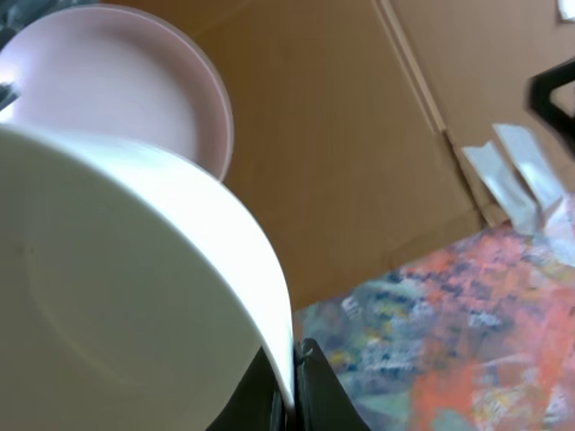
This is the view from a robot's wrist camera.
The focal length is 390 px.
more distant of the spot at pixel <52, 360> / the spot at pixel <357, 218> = spot at pixel <357, 218>
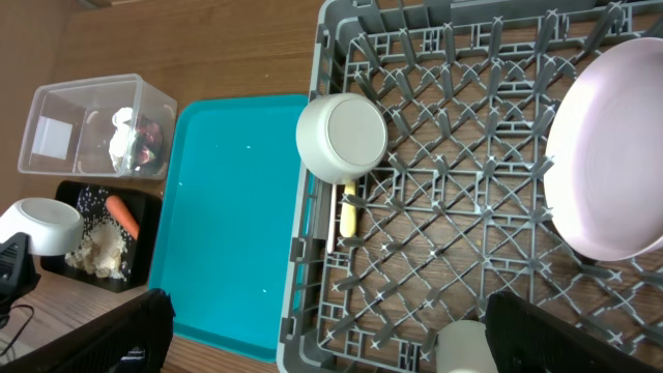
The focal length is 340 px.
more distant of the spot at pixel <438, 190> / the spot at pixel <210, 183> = spot at pixel <210, 183>
